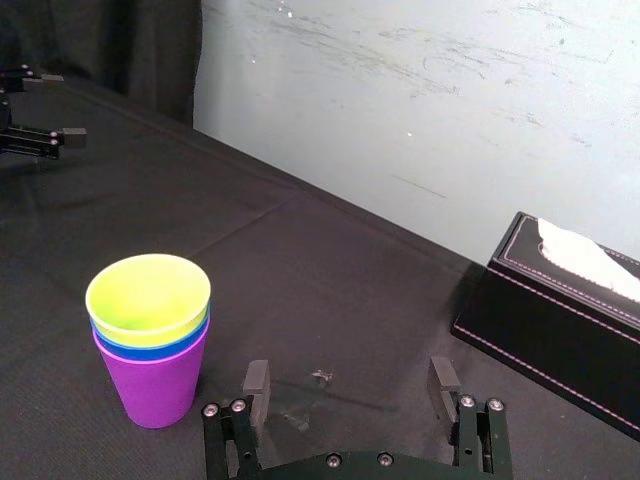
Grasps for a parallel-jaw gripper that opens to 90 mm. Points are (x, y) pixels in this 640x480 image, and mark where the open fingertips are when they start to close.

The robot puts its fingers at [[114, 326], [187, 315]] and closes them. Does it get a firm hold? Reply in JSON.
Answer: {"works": false, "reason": "too_narrow"}

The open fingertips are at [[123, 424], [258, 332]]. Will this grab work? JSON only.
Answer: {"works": false, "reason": "slips"}

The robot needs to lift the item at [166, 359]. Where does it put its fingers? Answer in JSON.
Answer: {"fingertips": [[70, 337], [225, 315]]}

